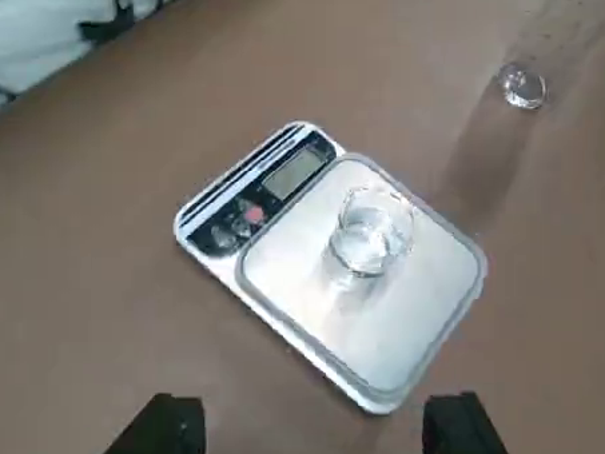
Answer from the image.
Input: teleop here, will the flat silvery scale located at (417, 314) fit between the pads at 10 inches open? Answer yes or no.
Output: yes
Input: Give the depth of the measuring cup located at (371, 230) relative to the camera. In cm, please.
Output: The measuring cup located at (371, 230) sits about 38.5 centimetres away.
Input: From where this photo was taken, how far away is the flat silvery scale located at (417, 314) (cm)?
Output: 36.8 centimetres or so.
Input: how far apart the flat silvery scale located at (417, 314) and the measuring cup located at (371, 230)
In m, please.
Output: Estimated: 0.070 metres.
